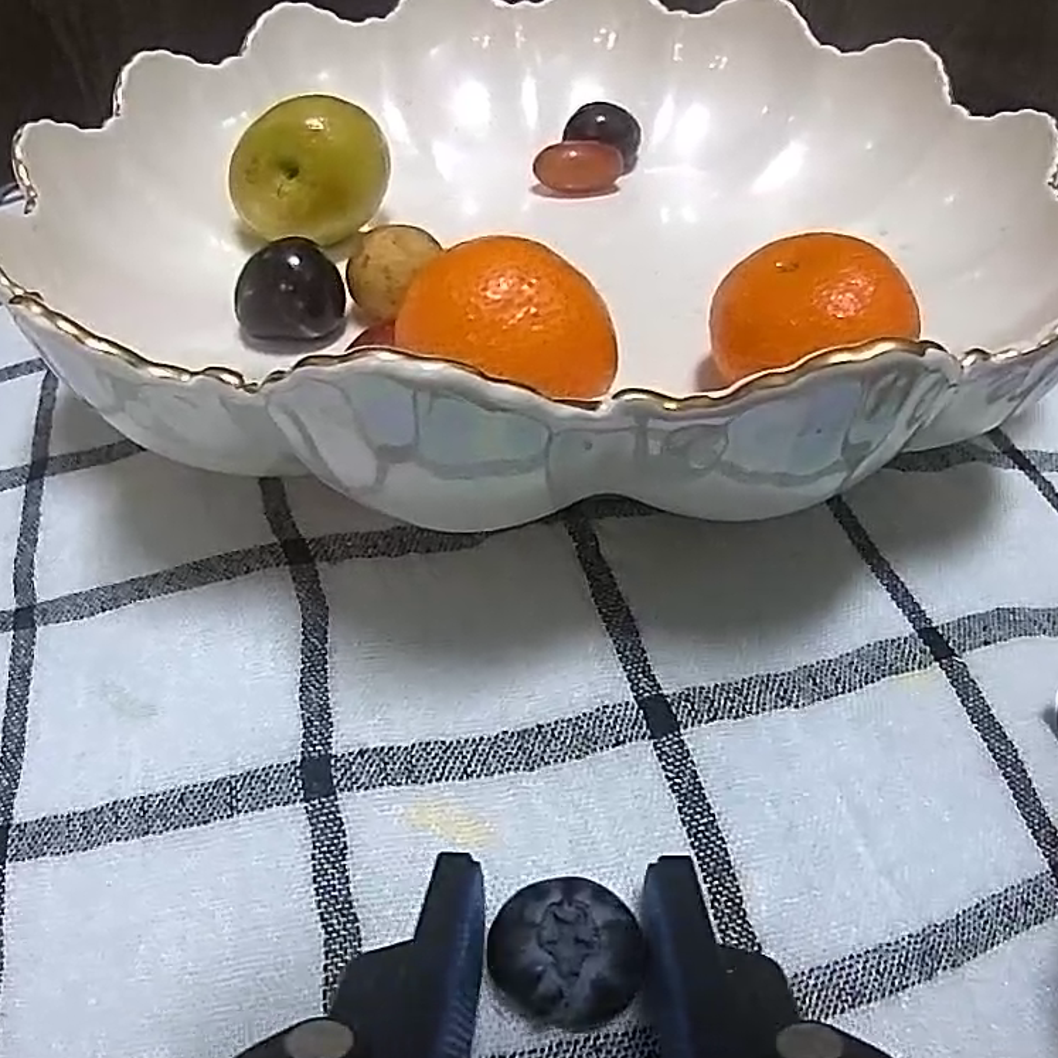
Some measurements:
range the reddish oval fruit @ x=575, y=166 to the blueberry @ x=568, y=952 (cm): 24.1
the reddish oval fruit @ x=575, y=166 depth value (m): 0.249
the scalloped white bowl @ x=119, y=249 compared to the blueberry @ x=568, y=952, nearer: blueberry
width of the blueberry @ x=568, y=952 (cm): 2.2
